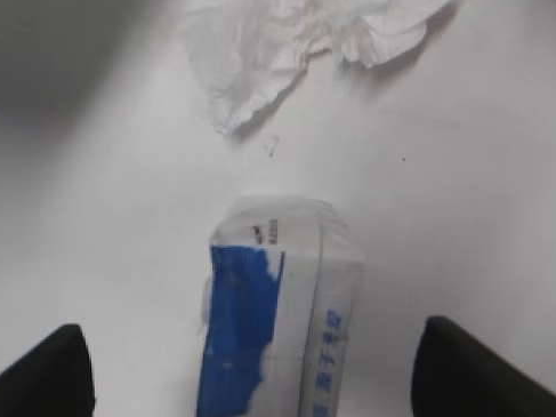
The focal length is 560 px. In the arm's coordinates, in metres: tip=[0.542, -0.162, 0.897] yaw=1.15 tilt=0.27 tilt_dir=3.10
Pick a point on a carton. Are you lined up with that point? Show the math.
Carton: at (271, 359)
Going straight down, the gripper lands at: (260, 348)
Gap right in the picture ≈ 0.003 m
Gap up in the picture ≈ -0.003 m
Picture right, in the arm's axes = (cos(yaw), sin(yaw)) = (cos(1.15), sin(1.15)) = (0.408, 0.913)
Picture up, in the arm's axes = (-sin(yaw), cos(yaw)) = (-0.913, 0.408)
Move = gap right × picture right + gap up × picture up = 0.003 × (0.408, 0.913) + (-0.003) × (-0.913, 0.408) = (0.004, 0.002) m
Goal = tip + move = (0.542, -0.162) + (0.004, 0.002) = (0.546, -0.160) m
Length of the move = √(0.004² + 0.002²) = 0.004 m
Lined up (within 0.02 m)? 0.004 < 0.02, so yes
